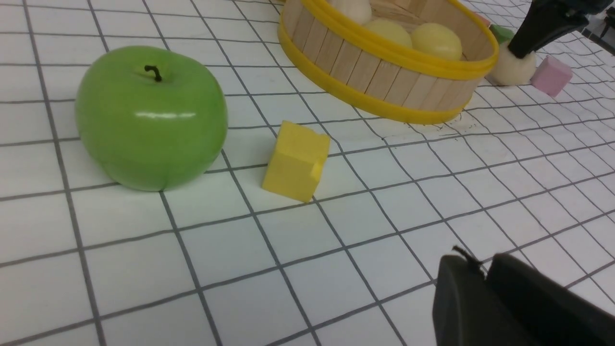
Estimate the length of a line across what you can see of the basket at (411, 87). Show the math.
Physical span ≈ 18.8 cm
Edge pixels: (292, 62), (495, 62)
Span in the image = 495 - 292 = 203 px
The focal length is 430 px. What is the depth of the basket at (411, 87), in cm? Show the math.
Depth = focal length * physical span / span in the image = 430 * 18.8 / 203 = 39.8 cm
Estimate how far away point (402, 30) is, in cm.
39.4
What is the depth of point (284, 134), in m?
0.28
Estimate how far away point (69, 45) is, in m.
0.32
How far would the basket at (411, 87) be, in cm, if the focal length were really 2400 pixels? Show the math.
Depth = focal length * physical span / span in the image = 2400 * 18.8 / 203 = 222.3 cm
